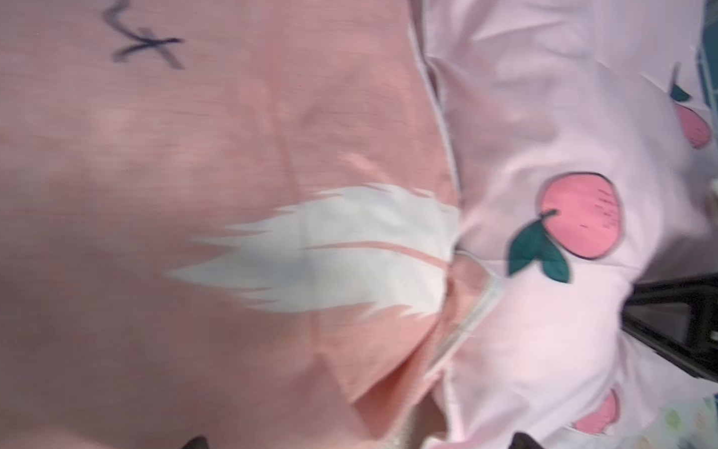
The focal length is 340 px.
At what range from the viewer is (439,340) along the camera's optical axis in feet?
0.599

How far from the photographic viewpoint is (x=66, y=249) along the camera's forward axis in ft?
0.355

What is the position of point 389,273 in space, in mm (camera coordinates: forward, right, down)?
(167, 15, 23)

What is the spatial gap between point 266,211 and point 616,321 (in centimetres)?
22.8

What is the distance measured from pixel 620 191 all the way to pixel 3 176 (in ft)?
0.977

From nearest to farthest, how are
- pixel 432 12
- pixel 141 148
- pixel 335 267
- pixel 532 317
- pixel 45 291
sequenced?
pixel 45 291
pixel 141 148
pixel 335 267
pixel 532 317
pixel 432 12

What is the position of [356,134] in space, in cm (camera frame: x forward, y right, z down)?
(18.0, -0.1, -4.4)

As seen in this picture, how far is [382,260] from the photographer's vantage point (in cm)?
16.7

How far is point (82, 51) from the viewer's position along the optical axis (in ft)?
0.406

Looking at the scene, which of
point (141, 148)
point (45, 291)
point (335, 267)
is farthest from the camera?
point (335, 267)

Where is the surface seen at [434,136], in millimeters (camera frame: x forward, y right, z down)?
(209, 47, -51)

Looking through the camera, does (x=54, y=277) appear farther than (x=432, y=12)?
No

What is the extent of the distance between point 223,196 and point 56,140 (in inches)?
2.12

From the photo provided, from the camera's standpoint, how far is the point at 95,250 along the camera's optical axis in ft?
0.368

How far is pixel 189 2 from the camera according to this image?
0.489ft

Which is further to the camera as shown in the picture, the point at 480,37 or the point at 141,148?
the point at 480,37

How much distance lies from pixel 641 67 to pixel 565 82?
0.129m

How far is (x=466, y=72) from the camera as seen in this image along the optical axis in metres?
0.220

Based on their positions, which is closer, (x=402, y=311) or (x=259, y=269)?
(x=259, y=269)

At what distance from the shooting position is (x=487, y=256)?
200 mm

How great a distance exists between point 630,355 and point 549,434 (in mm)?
83

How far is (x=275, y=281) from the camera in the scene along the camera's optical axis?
0.140 metres

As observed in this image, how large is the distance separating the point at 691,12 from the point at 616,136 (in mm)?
228
